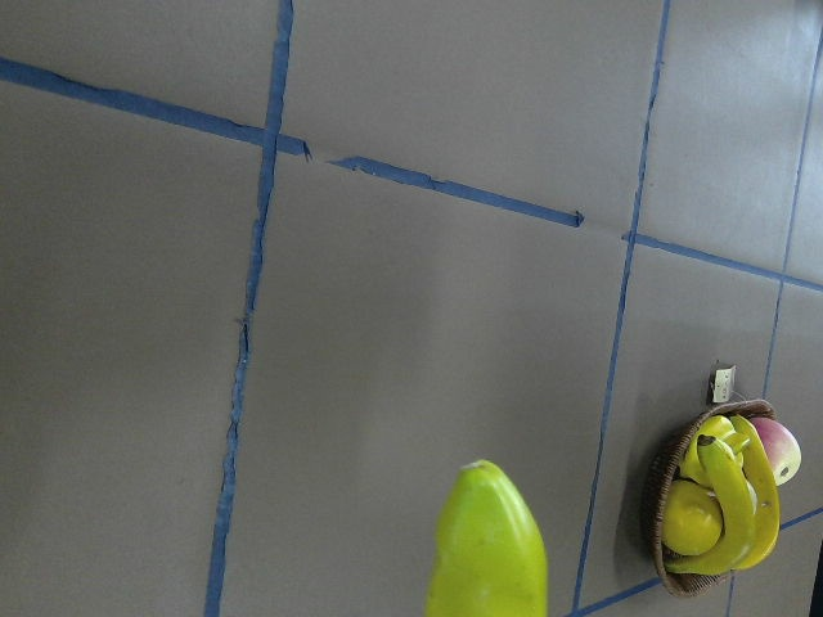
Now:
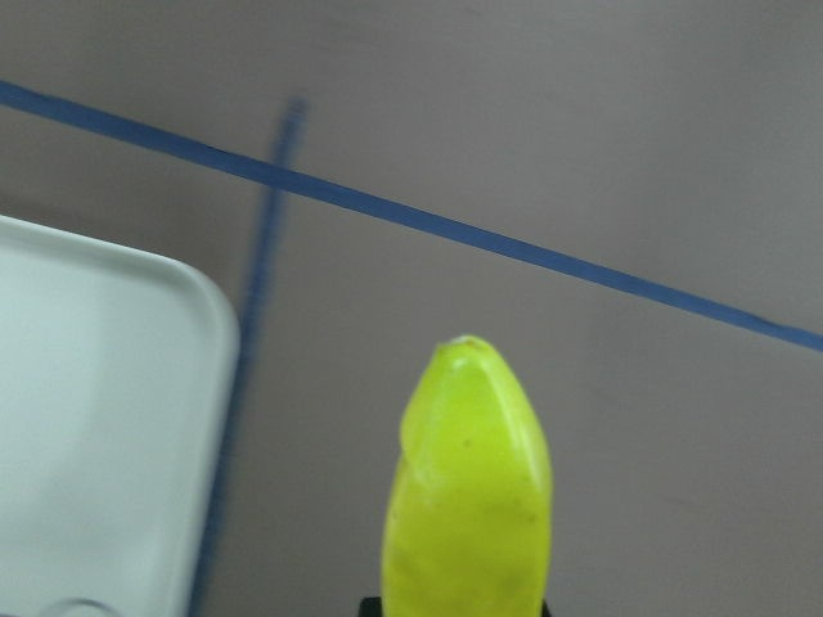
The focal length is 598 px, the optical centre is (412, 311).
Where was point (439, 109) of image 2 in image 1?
out of view
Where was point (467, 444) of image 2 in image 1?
moved
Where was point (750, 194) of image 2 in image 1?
out of view
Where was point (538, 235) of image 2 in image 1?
out of view
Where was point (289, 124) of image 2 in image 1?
out of view
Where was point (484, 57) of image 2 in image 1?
out of view
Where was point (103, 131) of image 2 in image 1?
out of view
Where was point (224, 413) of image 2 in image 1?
out of view
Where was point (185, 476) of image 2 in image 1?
out of view
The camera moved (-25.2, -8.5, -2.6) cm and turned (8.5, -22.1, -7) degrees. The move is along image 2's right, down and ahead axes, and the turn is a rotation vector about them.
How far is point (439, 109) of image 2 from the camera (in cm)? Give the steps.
Same point in image 1: out of view, so can't triangulate
Depth by eye ~ 30.2 cm
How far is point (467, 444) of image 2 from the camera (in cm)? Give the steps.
Same point in image 1: it moved, so can't triangulate
Depth by eye ~ 12.5 cm
